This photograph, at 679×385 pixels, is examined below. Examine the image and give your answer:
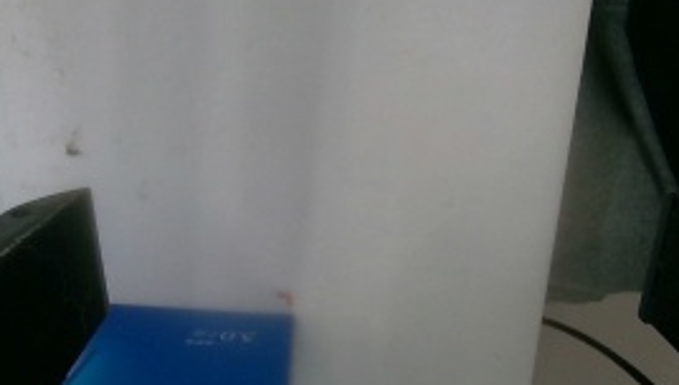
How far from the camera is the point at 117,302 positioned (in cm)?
30.1

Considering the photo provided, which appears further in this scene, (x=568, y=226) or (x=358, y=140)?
(x=568, y=226)

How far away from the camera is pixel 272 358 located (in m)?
0.265

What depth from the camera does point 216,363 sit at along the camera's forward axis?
25.8cm

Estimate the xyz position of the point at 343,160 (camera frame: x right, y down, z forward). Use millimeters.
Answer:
(2, -17, 287)

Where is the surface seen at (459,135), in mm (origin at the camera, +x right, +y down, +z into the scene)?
(62, -29, 287)

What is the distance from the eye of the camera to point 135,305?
302 mm

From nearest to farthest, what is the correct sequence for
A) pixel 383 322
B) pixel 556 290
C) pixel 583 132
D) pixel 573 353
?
pixel 383 322 < pixel 583 132 < pixel 556 290 < pixel 573 353

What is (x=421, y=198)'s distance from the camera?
0.966 feet

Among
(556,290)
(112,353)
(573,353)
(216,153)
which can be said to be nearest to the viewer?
(112,353)

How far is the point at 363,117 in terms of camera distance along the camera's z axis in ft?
0.925

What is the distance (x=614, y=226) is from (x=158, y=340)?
30.9 cm

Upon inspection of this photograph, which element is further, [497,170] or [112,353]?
[497,170]

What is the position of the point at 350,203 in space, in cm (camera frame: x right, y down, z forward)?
(0.6, 0.6, 29.3)

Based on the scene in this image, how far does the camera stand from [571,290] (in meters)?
0.426

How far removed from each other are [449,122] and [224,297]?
154 mm

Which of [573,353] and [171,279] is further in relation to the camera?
[573,353]

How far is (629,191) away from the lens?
0.383 metres

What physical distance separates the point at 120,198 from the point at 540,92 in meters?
0.225

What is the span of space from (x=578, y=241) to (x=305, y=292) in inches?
8.21

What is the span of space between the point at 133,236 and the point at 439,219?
0.165 m

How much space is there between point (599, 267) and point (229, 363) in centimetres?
28.2

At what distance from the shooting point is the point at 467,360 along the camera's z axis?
1.052 feet
